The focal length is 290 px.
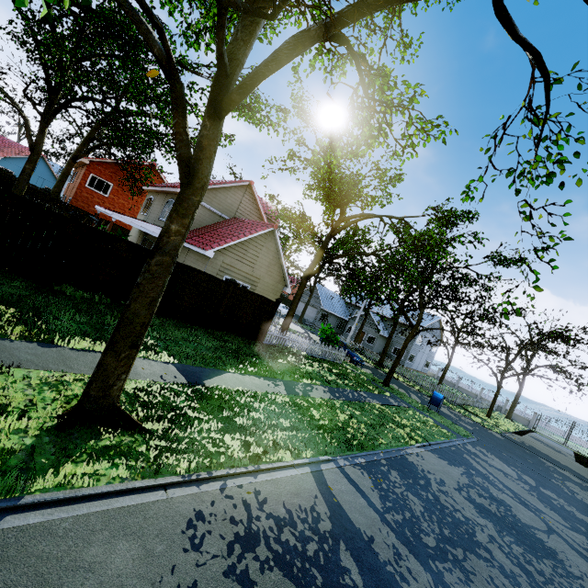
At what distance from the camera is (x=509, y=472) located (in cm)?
1311

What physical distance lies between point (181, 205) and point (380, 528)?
6670 millimetres

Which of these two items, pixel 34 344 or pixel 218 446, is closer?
pixel 218 446

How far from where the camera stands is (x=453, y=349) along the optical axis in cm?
3403

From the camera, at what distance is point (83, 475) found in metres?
3.76

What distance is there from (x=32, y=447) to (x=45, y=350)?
2.93 meters

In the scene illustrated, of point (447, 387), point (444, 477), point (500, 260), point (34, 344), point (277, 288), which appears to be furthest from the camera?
point (447, 387)

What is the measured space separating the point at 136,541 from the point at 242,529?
4.48 ft

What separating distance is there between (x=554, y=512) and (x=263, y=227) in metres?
18.0

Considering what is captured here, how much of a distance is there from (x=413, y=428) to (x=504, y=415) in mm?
40064

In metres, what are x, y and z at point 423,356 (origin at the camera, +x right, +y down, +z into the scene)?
(20.57, 10.03, 46.84)

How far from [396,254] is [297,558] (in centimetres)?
2046

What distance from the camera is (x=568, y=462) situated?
2473cm

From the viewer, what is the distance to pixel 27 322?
6629mm

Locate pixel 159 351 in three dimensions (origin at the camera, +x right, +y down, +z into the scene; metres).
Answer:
(-3.90, 1.66, 8.52)

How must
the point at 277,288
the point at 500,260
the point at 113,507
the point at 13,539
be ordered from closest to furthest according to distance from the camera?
1. the point at 13,539
2. the point at 113,507
3. the point at 277,288
4. the point at 500,260

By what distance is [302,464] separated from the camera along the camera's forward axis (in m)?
6.31

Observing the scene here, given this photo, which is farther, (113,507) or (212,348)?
(212,348)

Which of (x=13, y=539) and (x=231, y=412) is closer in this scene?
(x=13, y=539)

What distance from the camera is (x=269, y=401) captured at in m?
8.52

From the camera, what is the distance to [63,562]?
2.78m

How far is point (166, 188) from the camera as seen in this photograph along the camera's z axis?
20.5 meters

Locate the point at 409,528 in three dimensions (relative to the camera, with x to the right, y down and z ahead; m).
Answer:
(2.24, 4.56, 5.71)
